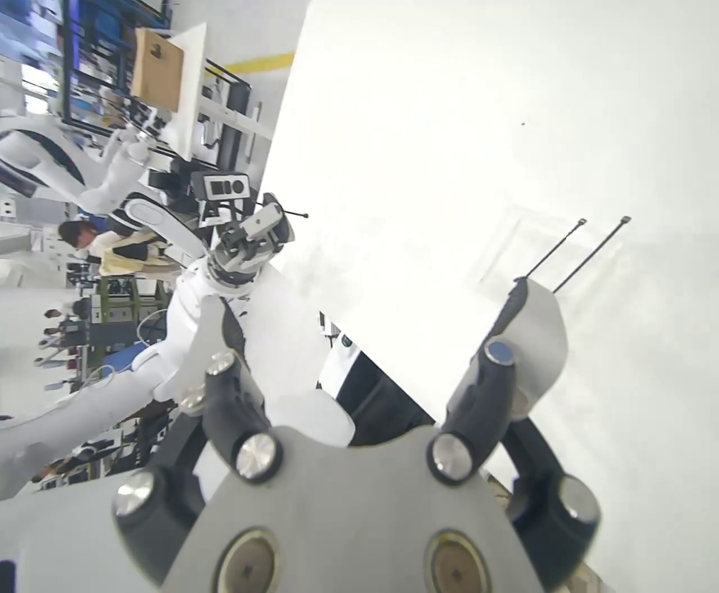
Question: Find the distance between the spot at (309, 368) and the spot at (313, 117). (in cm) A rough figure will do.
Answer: 164

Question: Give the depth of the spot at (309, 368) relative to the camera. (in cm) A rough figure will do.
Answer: 179

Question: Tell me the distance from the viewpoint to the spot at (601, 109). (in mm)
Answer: 235

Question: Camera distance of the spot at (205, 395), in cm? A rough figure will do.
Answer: 7

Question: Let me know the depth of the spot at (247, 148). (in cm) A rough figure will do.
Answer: 217

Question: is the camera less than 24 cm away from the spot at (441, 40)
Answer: no

